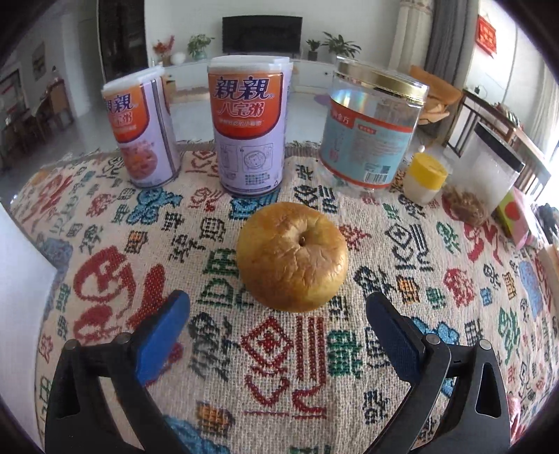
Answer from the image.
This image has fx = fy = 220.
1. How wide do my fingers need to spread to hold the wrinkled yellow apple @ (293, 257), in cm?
roughly 6.0 cm
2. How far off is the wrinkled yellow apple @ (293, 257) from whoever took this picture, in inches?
Depth: 3.9 in.
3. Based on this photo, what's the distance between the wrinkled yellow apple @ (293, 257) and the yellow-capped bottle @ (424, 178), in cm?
18.1 cm or so.
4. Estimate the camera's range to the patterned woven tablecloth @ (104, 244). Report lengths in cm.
Depth: 14.8 cm.
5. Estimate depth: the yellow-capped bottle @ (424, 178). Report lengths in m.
It's 0.182 m away.
